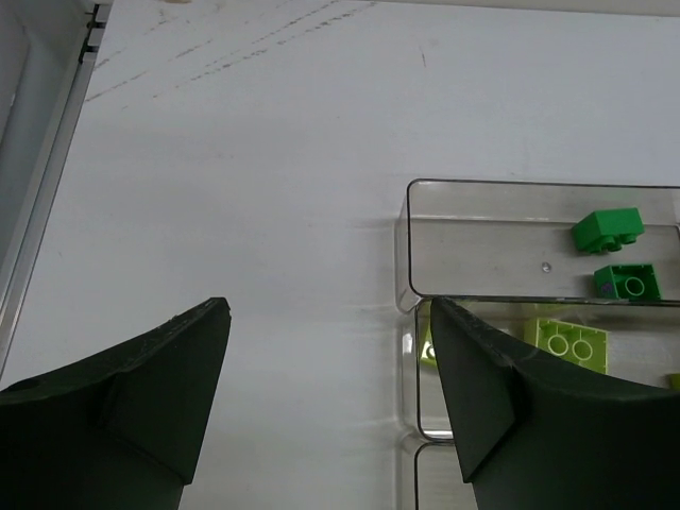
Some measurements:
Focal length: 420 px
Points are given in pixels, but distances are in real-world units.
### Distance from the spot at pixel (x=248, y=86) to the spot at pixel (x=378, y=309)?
Roughly 22.2 centimeters

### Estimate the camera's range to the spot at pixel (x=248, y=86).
Roughly 35.7 centimeters

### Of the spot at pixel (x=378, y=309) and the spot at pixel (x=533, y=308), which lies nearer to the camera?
The spot at pixel (x=533, y=308)

